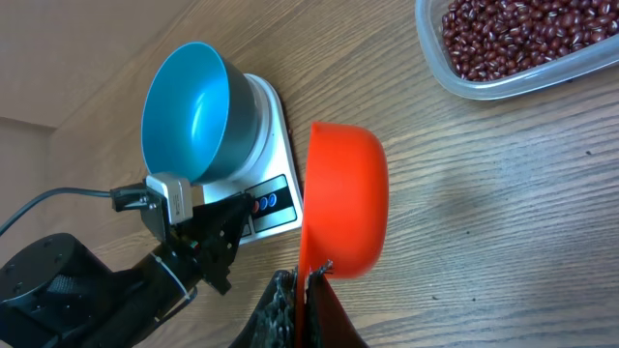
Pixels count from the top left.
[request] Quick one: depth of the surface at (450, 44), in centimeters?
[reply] About 25.1cm
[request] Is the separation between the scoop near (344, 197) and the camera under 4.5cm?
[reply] No
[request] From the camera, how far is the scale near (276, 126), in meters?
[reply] About 0.374m
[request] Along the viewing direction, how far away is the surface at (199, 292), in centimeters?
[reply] About 45.4cm
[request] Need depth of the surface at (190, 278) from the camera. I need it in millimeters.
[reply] About 306mm
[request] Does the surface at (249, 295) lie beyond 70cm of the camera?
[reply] No
